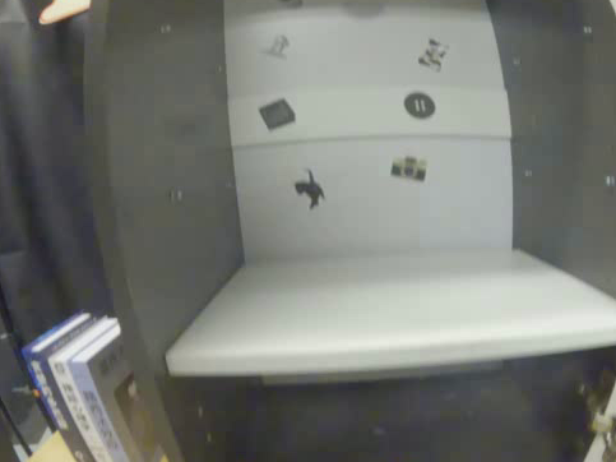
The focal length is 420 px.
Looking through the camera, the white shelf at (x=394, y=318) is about 27.9cm away.
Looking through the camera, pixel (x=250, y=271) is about 47.9cm away.
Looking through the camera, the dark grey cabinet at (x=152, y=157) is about 27.8cm away.
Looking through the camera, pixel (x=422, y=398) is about 46.4cm away.
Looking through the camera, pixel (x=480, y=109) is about 49.1cm away.
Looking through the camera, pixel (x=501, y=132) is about 49.0cm away.
